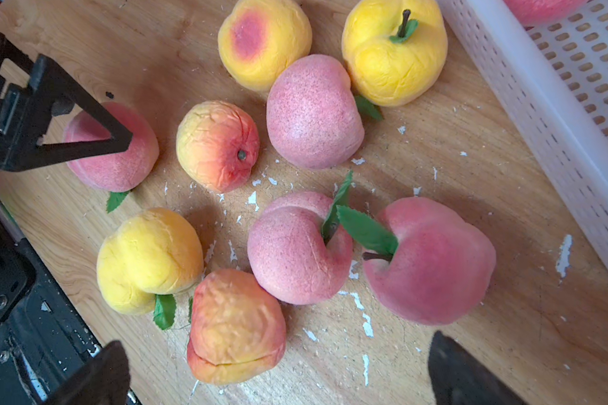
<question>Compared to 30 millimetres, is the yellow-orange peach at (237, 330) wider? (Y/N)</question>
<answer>Y.</answer>
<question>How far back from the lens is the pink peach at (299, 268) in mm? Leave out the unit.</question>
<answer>195</answer>
